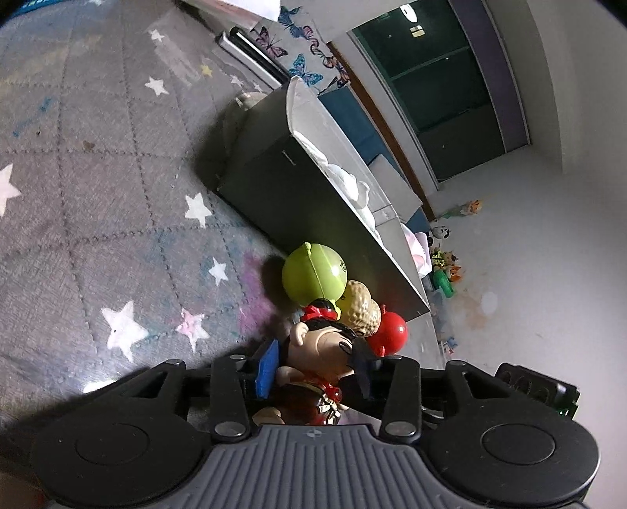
How far is the black-haired doll at [317, 356] to pixel [144, 252] in m? Just the number.
0.105
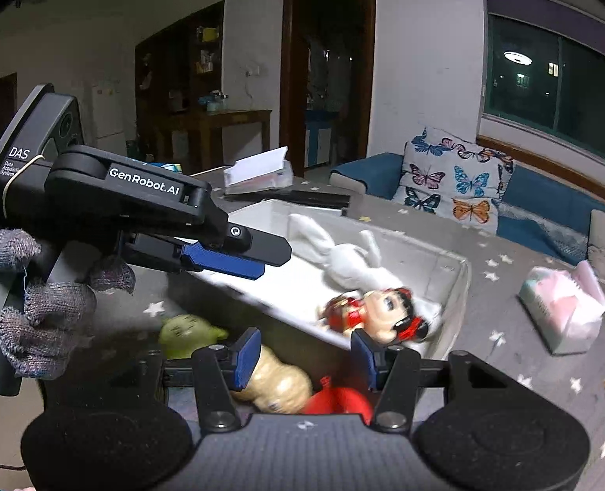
How far is the red dress at [353, 314] to pixel [540, 290] in m? Just the number.
0.266
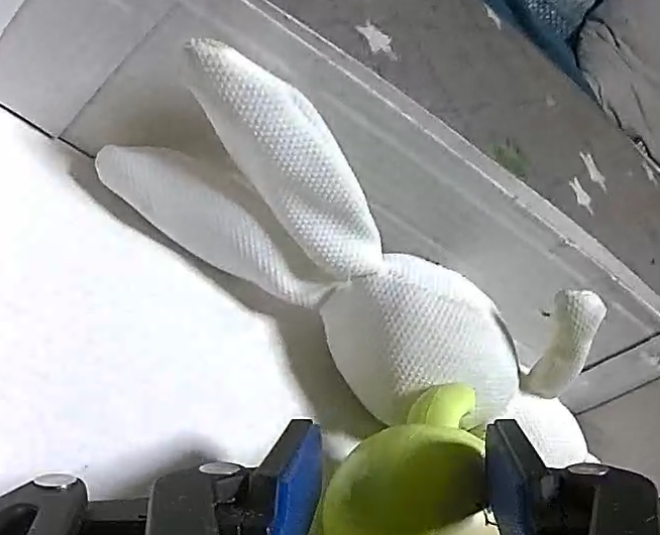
How far is the green toy at [402, 478] to pixel [62, 428] in m? Just the number.
0.077
